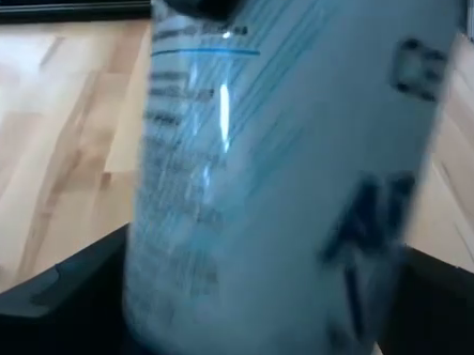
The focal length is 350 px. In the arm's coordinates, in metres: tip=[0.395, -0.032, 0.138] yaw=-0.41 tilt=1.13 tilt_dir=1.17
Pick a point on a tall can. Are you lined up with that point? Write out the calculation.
Tall can: at (293, 90)
Spot straight below the gripper: (244, 237)
Gap right in the picture ≈ 0.006 m
Gap up in the picture ≈ -0.013 m (as if seen from straight overhead; perspective puts the point's pixel above the landing spot)
Picture right, in the arm's axes = (cos(yaw), sin(yaw)) = (cos(-0.41), sin(-0.41)) = (0.917, -0.399)
Picture up, in the arm's axes = (-sin(yaw), cos(yaw)) = (0.399, 0.917)
Move = gap right × picture right + gap up × picture up = 0.006 × (0.917, -0.399) + (-0.013) × (0.399, 0.917) = (0.000, -0.014) m
Goal = tip + move = (0.395, -0.032) + (0.000, -0.014) = (0.395, -0.046) m
Length of the move = √(0.000² + (-0.014)²) = 0.014 m
Lined up (within 0.02 m)? 0.014 < 0.02, so yes
